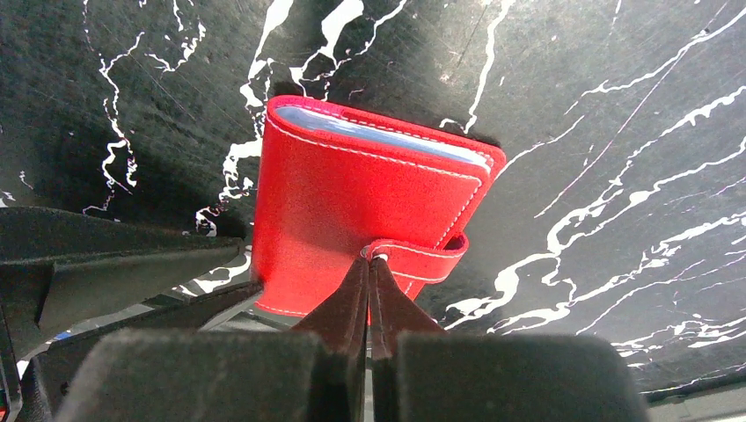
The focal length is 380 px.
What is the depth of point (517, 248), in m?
0.173
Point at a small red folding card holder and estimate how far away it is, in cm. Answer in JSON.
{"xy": [376, 182], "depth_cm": 12.6}
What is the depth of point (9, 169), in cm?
13.9
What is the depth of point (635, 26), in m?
0.103
